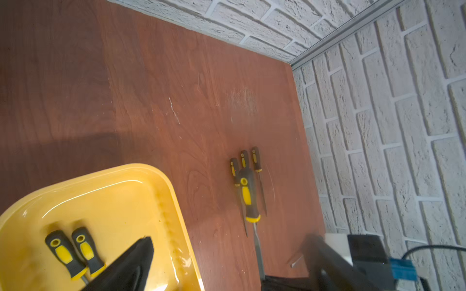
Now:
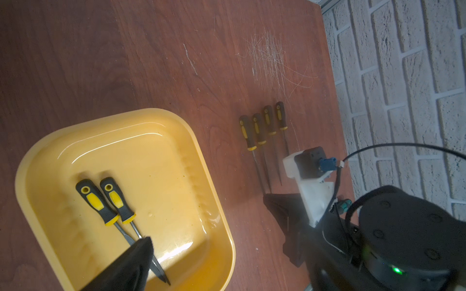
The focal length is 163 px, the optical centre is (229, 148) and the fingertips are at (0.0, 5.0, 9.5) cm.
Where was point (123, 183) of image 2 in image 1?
[95, 232]
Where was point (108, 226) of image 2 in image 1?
[75, 280]
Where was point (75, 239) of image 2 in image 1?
out of view
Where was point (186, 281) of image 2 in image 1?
out of view
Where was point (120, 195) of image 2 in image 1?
[91, 246]
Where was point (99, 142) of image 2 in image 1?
[77, 192]
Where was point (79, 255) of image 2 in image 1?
out of view
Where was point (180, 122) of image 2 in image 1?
[158, 174]
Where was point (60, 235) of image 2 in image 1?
out of view
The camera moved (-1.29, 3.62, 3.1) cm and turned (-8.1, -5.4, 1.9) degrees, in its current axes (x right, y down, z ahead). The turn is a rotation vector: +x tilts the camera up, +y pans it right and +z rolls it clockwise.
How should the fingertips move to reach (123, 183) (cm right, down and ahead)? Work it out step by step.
Same point in image 1: (95, 232)
Lens distortion: small, but non-square pixels can throw off triangulation
Depth ≈ 22.6 cm
Right of the camera ≈ -14.8 cm
Down from the camera ≈ 4.4 cm
From the fingertips = (right, down, depth) - fingertips = (-14.8, 4.4, 22.6) - (0.0, 5.0, 9.5) = (-14.8, -0.6, 13.1) cm
Between the fingers? no
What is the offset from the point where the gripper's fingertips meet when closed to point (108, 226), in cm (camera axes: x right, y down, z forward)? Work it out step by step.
Same point in image 1: (75, 280)
Lens distortion: small, but non-square pixels can throw off triangulation
Depth ≈ 20.8 cm
Right of the camera ≈ -15.5 cm
Down from the camera ≈ 9.3 cm
From the fingertips = (right, down, depth) - fingertips = (-15.5, 9.3, 20.8) - (0.0, 5.0, 9.5) = (-15.5, 4.3, 11.3) cm
Between the fingers? no
